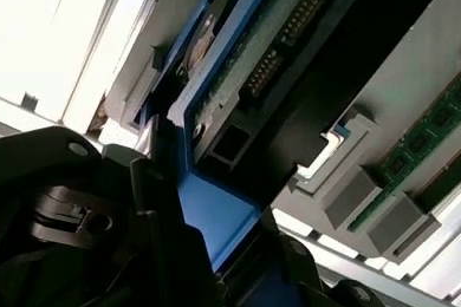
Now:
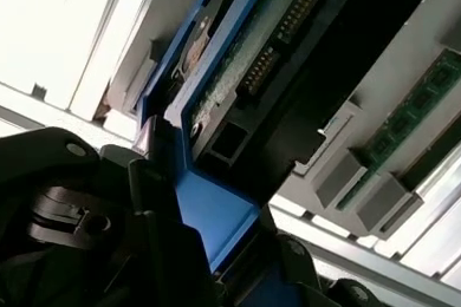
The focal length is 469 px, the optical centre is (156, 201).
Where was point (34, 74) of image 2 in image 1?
[24, 84]
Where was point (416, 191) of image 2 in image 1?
[432, 213]
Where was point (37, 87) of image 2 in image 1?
[27, 98]
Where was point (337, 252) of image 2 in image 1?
[344, 273]
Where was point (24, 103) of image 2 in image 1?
[13, 114]
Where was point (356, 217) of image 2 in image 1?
[368, 240]
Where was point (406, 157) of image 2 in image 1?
[422, 176]
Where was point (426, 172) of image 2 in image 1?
[443, 194]
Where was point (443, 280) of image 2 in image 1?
[455, 303]
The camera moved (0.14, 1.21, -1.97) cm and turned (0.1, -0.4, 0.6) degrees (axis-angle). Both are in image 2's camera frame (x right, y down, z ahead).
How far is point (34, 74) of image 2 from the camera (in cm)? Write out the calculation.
Same point in image 1: (24, 84)
Lens distortion: small
With the camera's turn undone = (24, 84) rotated by (-0.1, 0.4, -0.6) degrees = (26, 86)
Shift in y = 86 - 74 = 12 px
Pixels from centre = 86 - 201 = -115 px
Depth = (focal length · move down - pixels from centre · move ahead) / shift = (469 · 1.21 - (-115) · (-1.97)) / 12 = (567.49 - 226.55) / 12 = 340.94 / 12 = 28.4 cm
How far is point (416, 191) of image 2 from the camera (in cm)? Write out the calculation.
Same point in image 1: (432, 213)
Lens distortion: small
With the camera's turn undone = (432, 213) rotated by (-0.1, 0.4, -0.6) degrees = (437, 211)
Shift in x = 437 - 416 = 21 px
Pixels from centre = 437 - 156 = 281 px
Depth = (focal length · move right - pixels from centre · move ahead) / shift = (469 · 0.14 - 281 · (-1.97)) / 21 = (65.66 - (-553.57)) / 21 = 619.23 / 21 = 29.5 cm
